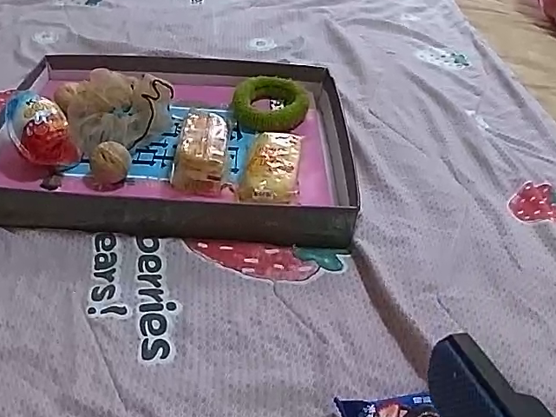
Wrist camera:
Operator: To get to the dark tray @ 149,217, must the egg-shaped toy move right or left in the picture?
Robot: right
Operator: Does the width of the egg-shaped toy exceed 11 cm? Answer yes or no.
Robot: no
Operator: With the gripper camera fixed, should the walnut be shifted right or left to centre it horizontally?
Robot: right
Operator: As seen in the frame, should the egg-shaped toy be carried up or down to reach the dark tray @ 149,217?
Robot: down
